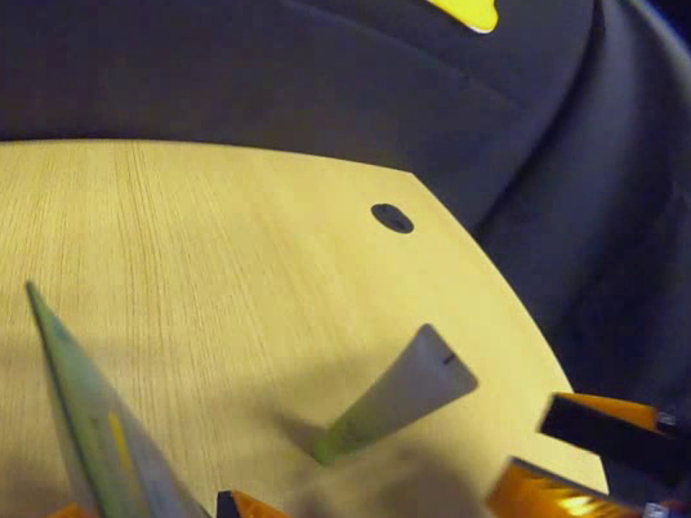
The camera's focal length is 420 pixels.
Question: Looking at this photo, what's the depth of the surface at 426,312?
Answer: 39.7 centimeters

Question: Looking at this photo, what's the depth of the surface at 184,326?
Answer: 25.1 centimeters

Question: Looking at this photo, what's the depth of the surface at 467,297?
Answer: 46.0 centimeters

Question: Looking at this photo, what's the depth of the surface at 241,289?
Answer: 30.3 centimeters

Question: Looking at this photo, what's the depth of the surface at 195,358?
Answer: 23.6 centimeters

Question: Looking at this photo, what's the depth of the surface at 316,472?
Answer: 22.1 centimeters

